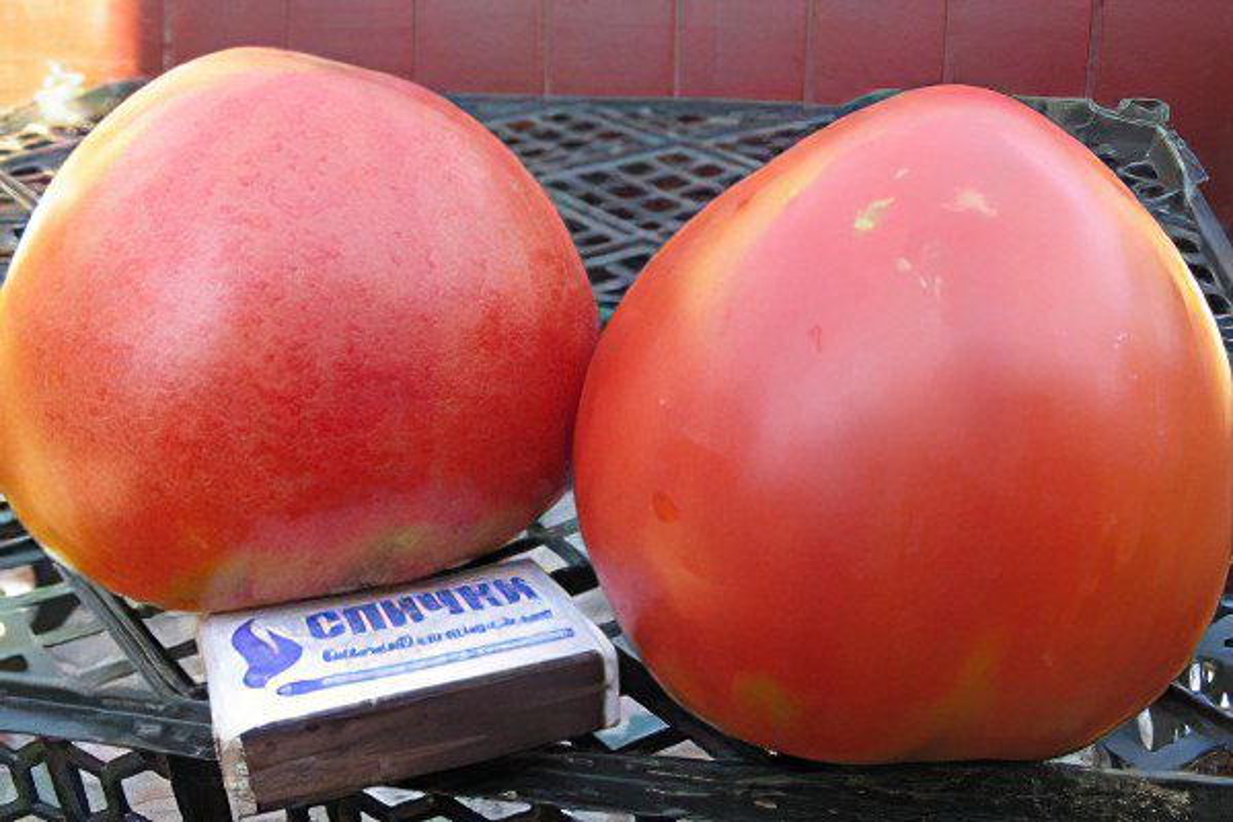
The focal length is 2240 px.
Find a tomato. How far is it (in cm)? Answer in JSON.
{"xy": [913, 444], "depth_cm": 29.6}
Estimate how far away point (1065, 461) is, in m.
0.297
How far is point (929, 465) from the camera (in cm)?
29.6
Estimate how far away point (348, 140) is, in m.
0.346
